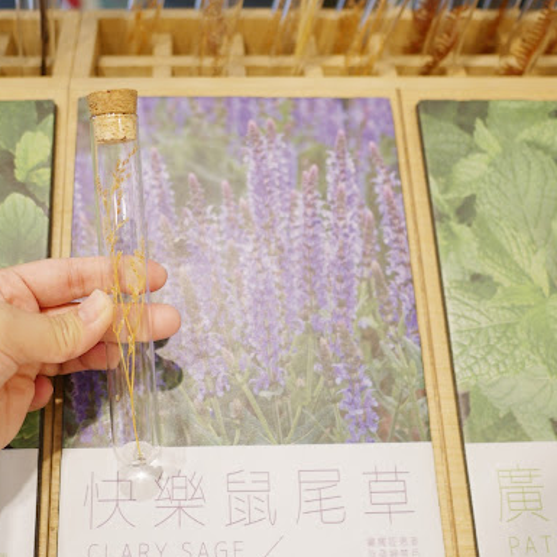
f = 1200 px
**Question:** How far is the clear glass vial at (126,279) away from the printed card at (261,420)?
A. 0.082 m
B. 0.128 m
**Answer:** A

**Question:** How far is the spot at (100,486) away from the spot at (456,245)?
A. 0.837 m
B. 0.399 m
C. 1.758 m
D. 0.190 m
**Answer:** D

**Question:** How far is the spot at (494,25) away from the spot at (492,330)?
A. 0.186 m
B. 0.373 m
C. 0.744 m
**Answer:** A

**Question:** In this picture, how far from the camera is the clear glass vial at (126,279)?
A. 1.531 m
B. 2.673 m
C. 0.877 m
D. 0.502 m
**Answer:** D

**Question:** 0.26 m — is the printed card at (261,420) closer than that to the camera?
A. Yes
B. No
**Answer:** B

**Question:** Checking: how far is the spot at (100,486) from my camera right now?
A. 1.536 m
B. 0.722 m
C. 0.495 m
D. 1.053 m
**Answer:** C

